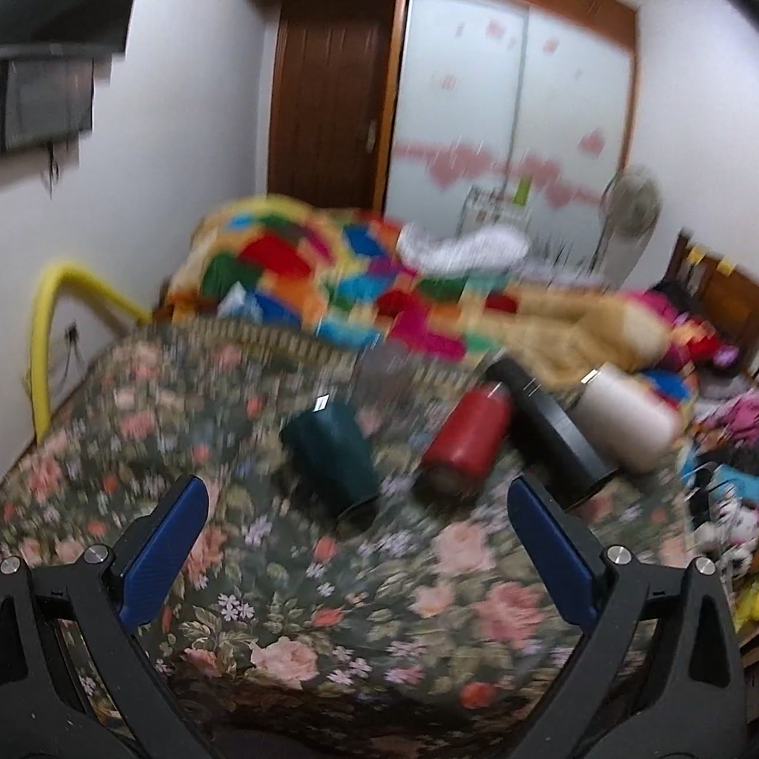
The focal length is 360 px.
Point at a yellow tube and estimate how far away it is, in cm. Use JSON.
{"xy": [63, 272], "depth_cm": 85.5}
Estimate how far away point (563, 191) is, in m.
1.739
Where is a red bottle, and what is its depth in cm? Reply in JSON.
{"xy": [459, 459], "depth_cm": 28.4}
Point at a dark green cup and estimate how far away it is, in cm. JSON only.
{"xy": [326, 444], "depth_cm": 28.4}
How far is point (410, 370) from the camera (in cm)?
35.5
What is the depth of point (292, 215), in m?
0.891
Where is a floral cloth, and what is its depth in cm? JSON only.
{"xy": [410, 633], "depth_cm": 21.7}
